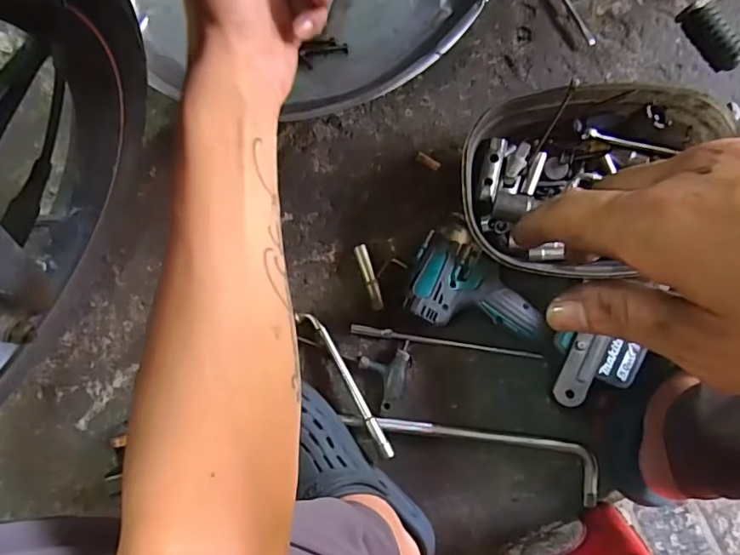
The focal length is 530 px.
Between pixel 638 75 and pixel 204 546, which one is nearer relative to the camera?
pixel 204 546

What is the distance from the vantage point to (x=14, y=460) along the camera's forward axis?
2.132 feet

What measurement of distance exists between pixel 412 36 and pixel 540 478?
522 millimetres

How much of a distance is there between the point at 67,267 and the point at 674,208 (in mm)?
604

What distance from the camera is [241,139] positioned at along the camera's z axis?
278 mm

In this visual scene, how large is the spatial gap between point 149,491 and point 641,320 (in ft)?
0.718

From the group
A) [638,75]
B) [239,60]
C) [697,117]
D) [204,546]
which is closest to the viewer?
[204,546]

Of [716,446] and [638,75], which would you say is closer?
[716,446]

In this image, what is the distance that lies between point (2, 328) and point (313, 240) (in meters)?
0.325

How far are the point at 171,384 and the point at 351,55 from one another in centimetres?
48.9

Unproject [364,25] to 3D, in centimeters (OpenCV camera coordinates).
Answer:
(-0.7, -29.6, 62.9)

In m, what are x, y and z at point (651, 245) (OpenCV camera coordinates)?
(0.088, -0.010, 0.167)

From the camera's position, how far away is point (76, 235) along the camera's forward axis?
581 millimetres

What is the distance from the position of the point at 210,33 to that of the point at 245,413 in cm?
18.8

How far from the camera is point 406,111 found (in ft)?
2.050

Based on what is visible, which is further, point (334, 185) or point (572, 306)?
point (334, 185)

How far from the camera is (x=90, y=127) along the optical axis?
50.9 centimetres

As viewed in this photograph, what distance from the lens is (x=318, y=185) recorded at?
0.633 meters

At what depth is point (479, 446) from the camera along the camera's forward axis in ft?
1.966

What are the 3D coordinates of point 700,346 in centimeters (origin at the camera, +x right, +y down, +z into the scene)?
(10.2, 2.1, 16.6)

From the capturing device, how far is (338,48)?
2.041 ft

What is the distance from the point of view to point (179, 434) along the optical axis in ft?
0.817

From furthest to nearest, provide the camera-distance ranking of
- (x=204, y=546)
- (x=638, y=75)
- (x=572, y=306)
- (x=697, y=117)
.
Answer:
(x=638, y=75), (x=697, y=117), (x=204, y=546), (x=572, y=306)
